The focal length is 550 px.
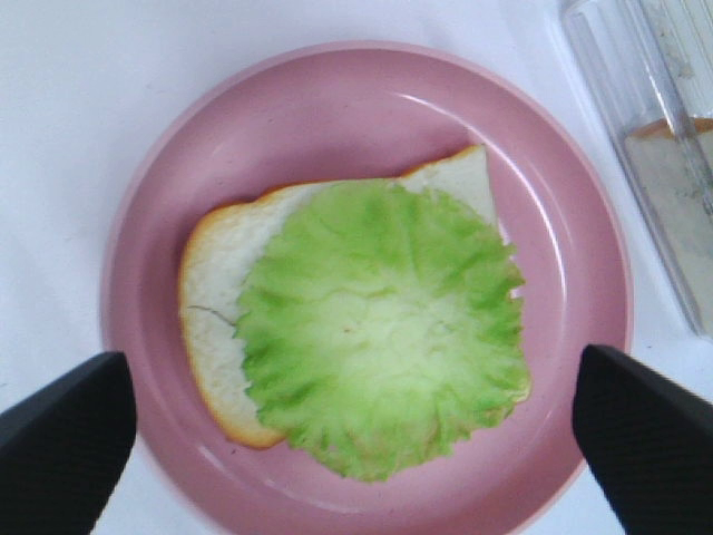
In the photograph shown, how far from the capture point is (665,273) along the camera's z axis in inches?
10.52

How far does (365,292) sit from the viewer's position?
0.211 meters

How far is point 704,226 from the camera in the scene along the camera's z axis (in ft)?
0.756

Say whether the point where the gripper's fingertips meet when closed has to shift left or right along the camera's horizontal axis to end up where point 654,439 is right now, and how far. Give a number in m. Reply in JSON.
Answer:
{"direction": "right", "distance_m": 0.051}

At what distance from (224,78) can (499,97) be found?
11.2 centimetres

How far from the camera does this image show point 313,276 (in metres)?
0.206

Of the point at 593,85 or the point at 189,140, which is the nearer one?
the point at 189,140

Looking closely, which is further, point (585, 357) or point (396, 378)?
point (396, 378)

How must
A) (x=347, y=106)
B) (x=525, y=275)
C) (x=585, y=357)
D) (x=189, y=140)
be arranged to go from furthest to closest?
(x=525, y=275) → (x=347, y=106) → (x=189, y=140) → (x=585, y=357)

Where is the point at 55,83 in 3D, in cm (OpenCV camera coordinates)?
(-11.5, -6.1, 21.3)

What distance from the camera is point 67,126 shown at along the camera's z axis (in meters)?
0.215

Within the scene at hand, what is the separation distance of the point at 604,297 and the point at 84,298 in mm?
216

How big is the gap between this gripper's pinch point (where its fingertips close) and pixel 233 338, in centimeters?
9.6

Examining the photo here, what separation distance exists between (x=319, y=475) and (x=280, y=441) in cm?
3.0

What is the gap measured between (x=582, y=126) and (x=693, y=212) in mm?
61

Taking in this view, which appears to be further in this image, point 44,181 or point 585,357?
point 44,181

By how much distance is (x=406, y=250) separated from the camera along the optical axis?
0.214m

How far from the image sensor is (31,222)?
0.705ft

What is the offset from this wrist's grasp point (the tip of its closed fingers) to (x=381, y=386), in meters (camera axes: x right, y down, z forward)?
(0.011, 0.024, 0.094)

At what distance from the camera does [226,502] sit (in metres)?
0.213

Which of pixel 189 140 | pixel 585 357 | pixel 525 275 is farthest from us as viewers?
pixel 525 275

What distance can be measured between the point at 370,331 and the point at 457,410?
49 mm

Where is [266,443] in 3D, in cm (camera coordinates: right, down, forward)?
(-3.3, 7.6, 21.1)

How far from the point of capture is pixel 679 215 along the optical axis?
0.799ft

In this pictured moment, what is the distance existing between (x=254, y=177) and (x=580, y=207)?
13.7cm

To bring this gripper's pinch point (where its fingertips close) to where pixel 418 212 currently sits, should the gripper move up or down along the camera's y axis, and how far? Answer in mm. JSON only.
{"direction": "up", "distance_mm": 44}

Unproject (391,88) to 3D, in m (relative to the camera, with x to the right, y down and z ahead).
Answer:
(0.015, -0.063, 0.225)
